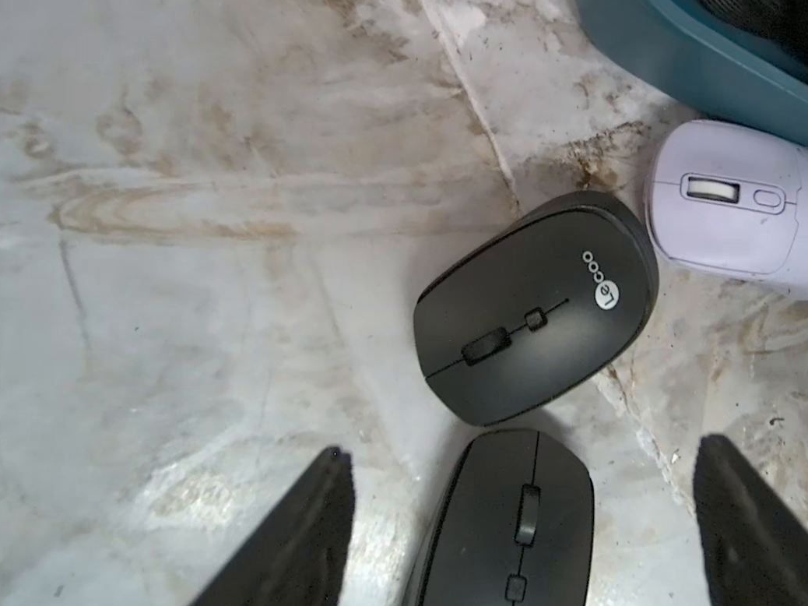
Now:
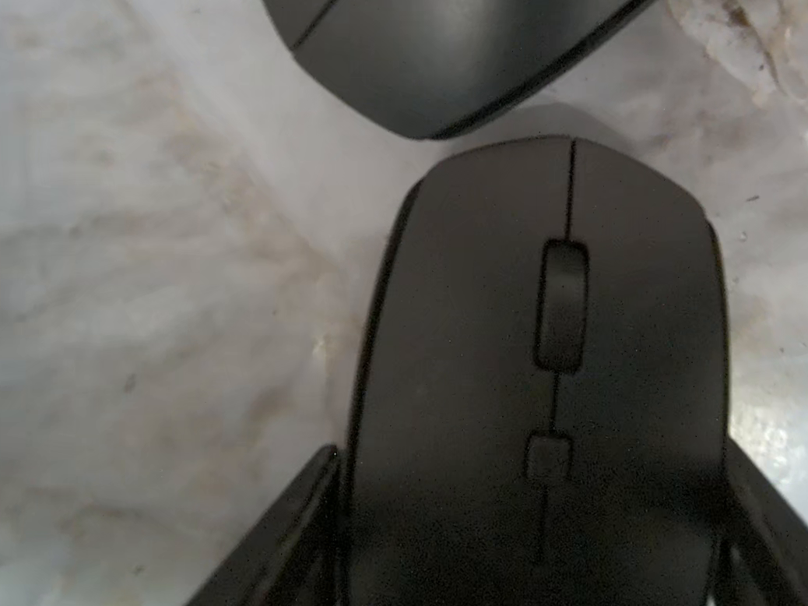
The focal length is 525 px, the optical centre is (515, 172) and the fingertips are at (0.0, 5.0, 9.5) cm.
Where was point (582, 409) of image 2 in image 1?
[531, 565]
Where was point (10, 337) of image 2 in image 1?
[228, 497]
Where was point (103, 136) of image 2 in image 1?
[308, 392]
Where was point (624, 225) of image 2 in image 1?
[556, 479]
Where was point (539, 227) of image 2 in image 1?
[520, 477]
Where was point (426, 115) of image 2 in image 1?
[481, 417]
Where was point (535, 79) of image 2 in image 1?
[527, 409]
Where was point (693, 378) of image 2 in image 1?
[577, 555]
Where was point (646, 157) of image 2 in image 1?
[566, 438]
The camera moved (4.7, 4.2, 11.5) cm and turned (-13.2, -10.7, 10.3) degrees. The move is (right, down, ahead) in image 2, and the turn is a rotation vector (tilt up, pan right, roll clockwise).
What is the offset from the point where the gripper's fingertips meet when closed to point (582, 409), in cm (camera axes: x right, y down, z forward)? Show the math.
Same point in image 1: (531, 565)
Lens distortion: small
Without the rotation = (531, 565) rotated by (13.2, 10.7, -10.3) degrees = (676, 395)
Shift in x = 676 − 582 = 94 px
Pixels from centre = 676 − 515 = 161 px
Depth = (focal length × move right − pixels from centre × move ahead) / shift = (525 × 4.7 − 161 × 11.5) / 94 = (2467.5 − 1851.5) / 94 = 616 / 94 = 6.6 cm
Right of the camera ≈ 0.8 cm
Down from the camera ≈ 2.8 cm
From the fingertips = (right, down, depth) − fingertips = (0.8, 2.8, 6.6) − (0.0, 5.0, 9.5) = (0.8, -2.2, -2.9) cm
Would the fingertips close on that exact spot? no
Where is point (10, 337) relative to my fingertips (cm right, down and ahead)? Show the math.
Same point in image 1: (228, 497)
Lens distortion: small
Without the rotation = (228, 497) rotated by (13.2, 10.7, -10.3) degrees = (408, 363)
Shift in x = 408 − 10 = 398 px
Pixels from centre = 408 − 515 = -107 px
Depth = (focal length × move right − pixels from centre × move ahead) / shift = (525 × 4.7 − (-107) × 11.5) / 398 = (2467.5 − (-1230.5)) / 398 = 3698 / 398 = 9.3 cm
Right of the camera ≈ -9.0 cm
Down from the camera ≈ 2.7 cm
From the fingertips = (right, down, depth) − fingertips = (-9.0, 2.7, 9.3) − (0.0, 5.0, 9.5) = (-9.0, -2.3, -0.2) cm
Would the fingertips close on that exact spot? no
